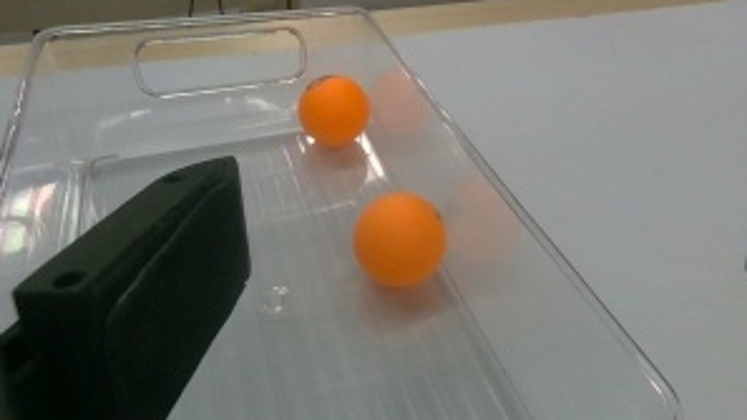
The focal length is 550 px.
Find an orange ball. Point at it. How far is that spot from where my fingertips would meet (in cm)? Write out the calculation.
Where the fingertips would meet: pixel (489, 180), depth: about 11.4 cm
Orange ball: pixel (401, 232), depth: about 22.1 cm
Ahead = object depth - fingertip depth = 22.1 - 11.4 = 10.7 cm
Right of the fingertips: about -2.6 cm
Down from the fingertips: about 2.8 cm
Distance = sqrt(ahead^2 + right^2 + down^2) = sqrt(10.7^2 + (-2.6)^2 + 2.8^2) = 11.4 cm
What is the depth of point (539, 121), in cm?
37.5
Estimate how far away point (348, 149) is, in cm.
32.5
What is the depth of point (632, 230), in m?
0.296
